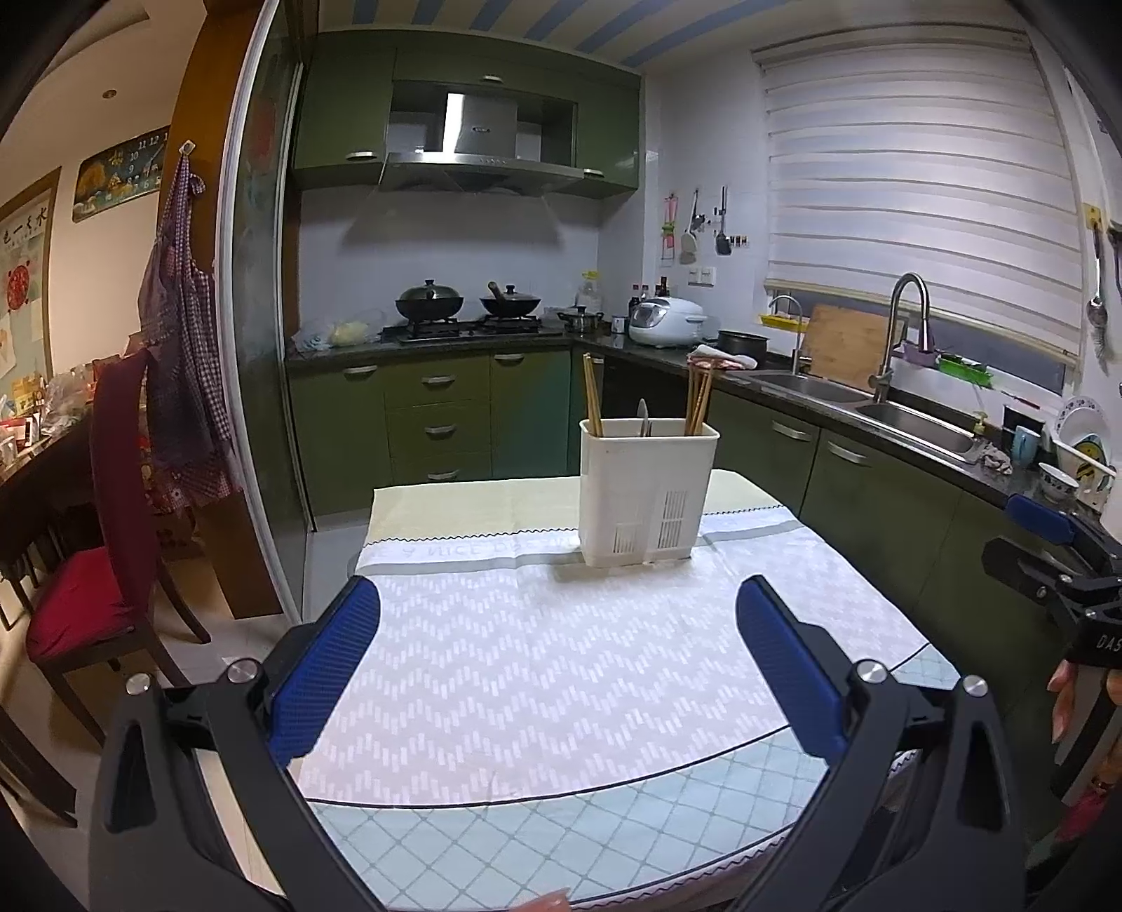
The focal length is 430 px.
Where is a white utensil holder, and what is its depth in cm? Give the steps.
Position in the image: (647, 492)
Edge pixels: (580, 491), (706, 493)
Size in the image = sqrt((706 - 580)^2 + (493 - 491)^2) = 126 px
True size: about 14.2 cm
Distance from the camera = focal length * true size / size in the image = 430 * 14.2 / 126 = 48.5 cm
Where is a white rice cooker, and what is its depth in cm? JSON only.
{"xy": [665, 322], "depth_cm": 165.0}
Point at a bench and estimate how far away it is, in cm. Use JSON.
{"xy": [491, 793], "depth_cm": 22.7}
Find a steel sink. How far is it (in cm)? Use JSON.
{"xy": [905, 414], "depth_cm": 97.2}
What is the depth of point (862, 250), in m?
1.175
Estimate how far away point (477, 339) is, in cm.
181.0
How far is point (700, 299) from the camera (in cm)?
191.5
